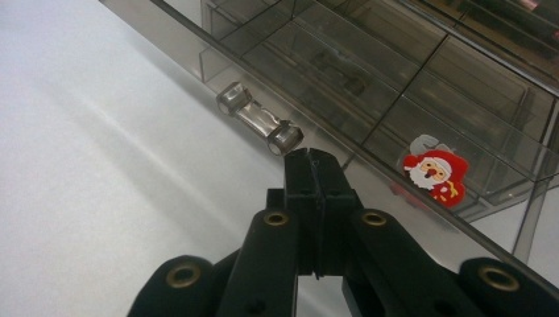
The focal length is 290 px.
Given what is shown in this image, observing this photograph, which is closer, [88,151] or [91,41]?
[88,151]

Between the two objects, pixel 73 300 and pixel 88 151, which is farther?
pixel 88 151

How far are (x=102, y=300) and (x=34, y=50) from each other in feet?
0.595

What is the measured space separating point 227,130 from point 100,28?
0.136m

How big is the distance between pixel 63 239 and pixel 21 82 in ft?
0.381

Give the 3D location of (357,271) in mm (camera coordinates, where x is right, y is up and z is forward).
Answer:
(19, -27, 68)

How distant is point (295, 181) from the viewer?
83 millimetres

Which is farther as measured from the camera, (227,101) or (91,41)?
(91,41)

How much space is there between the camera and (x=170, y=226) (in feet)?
0.529

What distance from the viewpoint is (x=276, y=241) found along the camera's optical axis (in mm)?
63

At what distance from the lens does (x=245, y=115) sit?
0.103m

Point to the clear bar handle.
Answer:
(259,118)

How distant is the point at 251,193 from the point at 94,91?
0.424 ft

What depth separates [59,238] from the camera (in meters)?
0.149

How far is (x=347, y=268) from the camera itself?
74 millimetres

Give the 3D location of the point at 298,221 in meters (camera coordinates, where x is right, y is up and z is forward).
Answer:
(0.005, -0.015, 0.070)

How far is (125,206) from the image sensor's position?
16.2 cm

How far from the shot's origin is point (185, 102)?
20.4 cm
